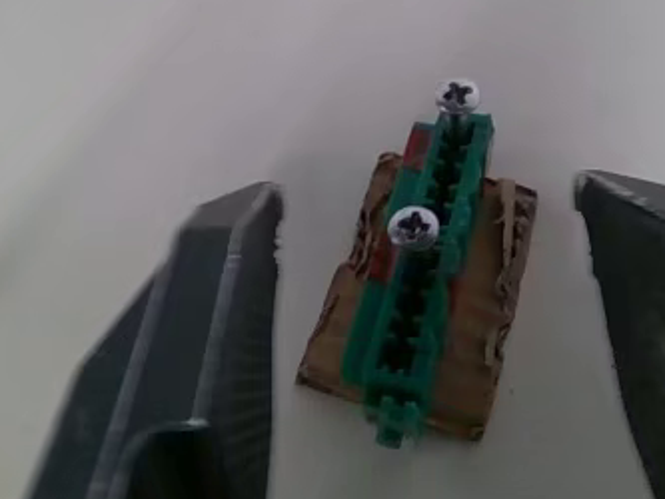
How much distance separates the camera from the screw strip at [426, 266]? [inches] The depth is 4.1in.
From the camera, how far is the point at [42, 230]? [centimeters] Roughly 12.9cm.
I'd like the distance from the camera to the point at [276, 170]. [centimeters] 13.1cm from the camera.
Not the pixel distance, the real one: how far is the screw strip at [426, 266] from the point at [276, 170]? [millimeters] Estimated: 37mm.
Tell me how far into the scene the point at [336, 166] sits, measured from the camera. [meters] Roughly 0.131m from the viewpoint.
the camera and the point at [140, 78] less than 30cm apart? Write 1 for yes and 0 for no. 1
